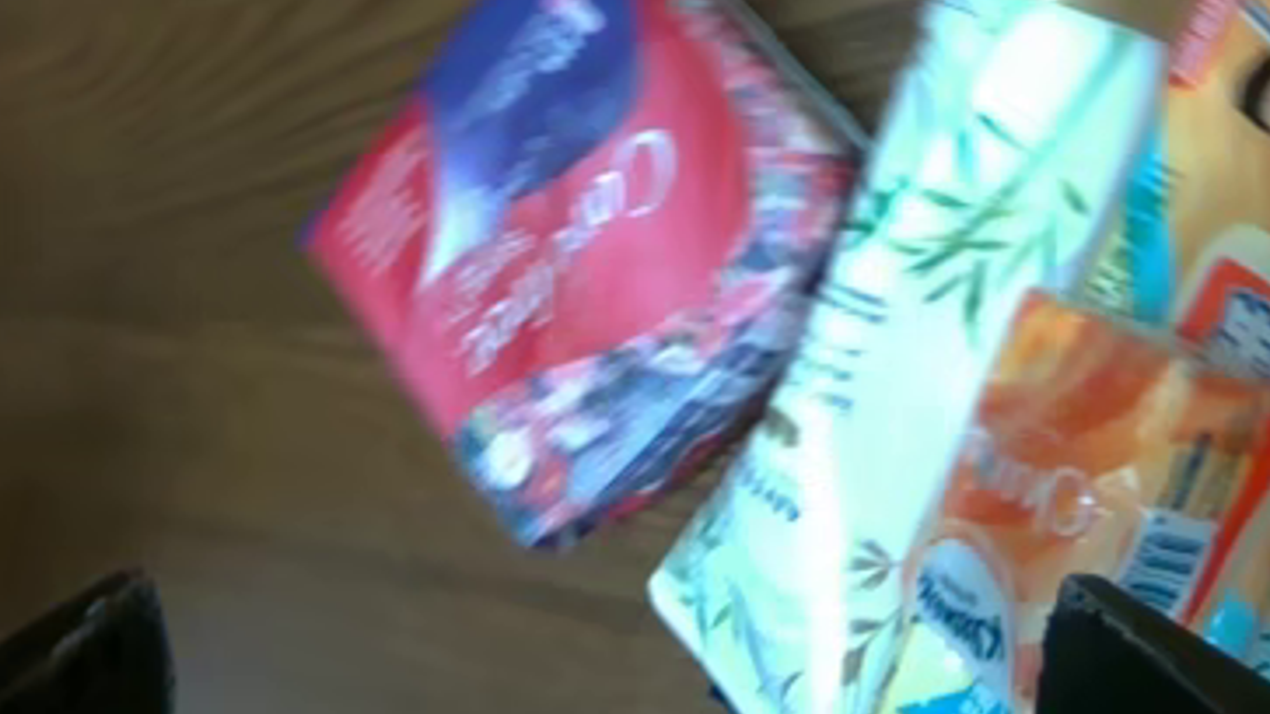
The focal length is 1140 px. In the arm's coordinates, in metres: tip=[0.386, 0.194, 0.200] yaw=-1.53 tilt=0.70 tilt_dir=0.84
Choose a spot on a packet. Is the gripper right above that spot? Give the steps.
Packet: pixel (575, 229)
Where the gripper would land: (993, 428)
Offset right in the picture ≈ -0.094 m
Offset up in the picture ≈ 0.040 m
Picture right, in the arm's axes = (cos(yaw), sin(yaw)) = (cos(-1.53), sin(-1.53)) = (0.041, -0.999)
Picture up, in the arm's axes = (-sin(yaw), cos(yaw)) = (0.999, 0.041)
Move = offset right × picture right + offset up × picture up = -0.094 × (0.041, -0.999) + 0.040 × (0.999, 0.041) = (0.036, 0.096) m
Target = tip + move = (0.386, 0.194) + (0.036, 0.096) = (0.422, 0.290) m
Distance to move = √(0.036² + 0.096²) = 0.103 m
Lined up (within 0.02 m)? 0.103 ≥ 0.02, so no
